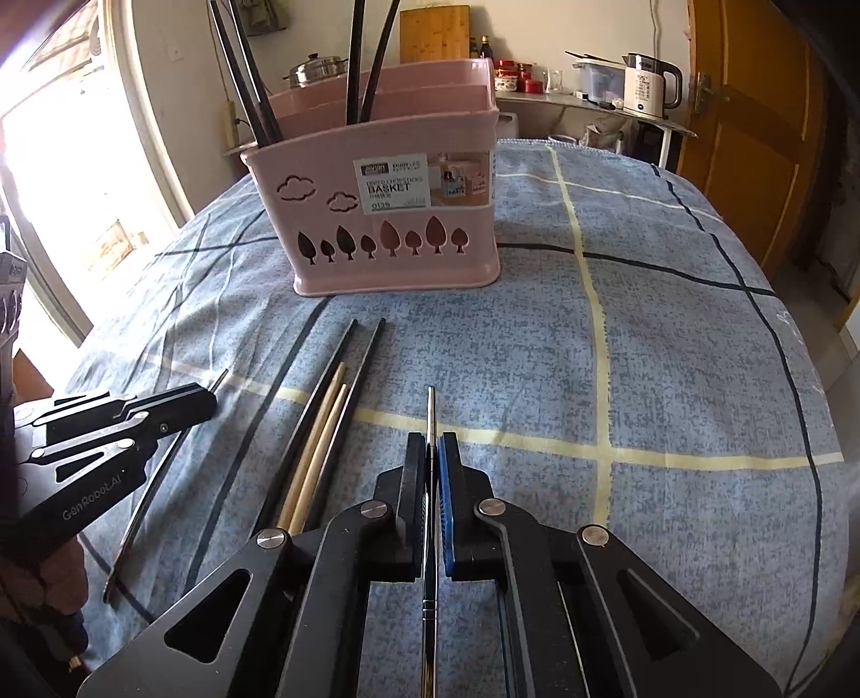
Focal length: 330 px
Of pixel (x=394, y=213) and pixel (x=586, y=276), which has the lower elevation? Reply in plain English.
It's pixel (x=586, y=276).

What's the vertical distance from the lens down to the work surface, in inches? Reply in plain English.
The camera is at 5.1 in.

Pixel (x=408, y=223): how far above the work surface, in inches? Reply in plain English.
It's 1.6 in up.

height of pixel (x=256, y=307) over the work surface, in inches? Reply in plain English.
Its height is 0.0 in.

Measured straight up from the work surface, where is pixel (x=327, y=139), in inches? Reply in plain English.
It's 3.9 in up.

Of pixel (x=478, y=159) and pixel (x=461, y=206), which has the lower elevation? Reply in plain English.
It's pixel (x=461, y=206).

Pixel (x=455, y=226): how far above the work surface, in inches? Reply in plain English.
Its height is 1.5 in.

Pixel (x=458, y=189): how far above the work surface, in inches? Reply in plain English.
Its height is 2.4 in.

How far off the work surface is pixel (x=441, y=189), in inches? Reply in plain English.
It's 2.4 in up.

